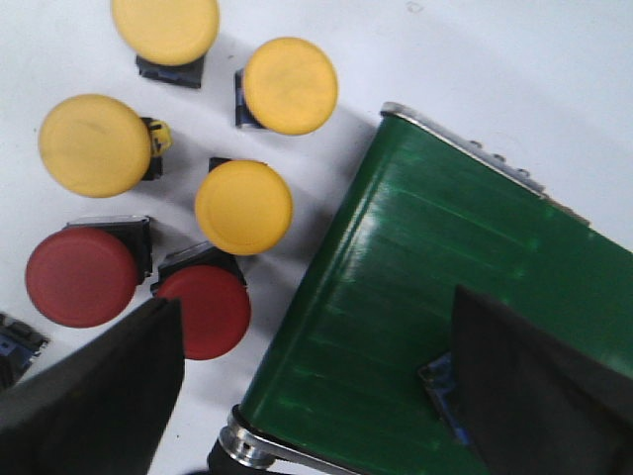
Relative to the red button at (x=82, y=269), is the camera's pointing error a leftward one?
no

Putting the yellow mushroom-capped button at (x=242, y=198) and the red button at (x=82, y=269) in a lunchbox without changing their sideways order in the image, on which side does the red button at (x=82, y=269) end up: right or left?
left

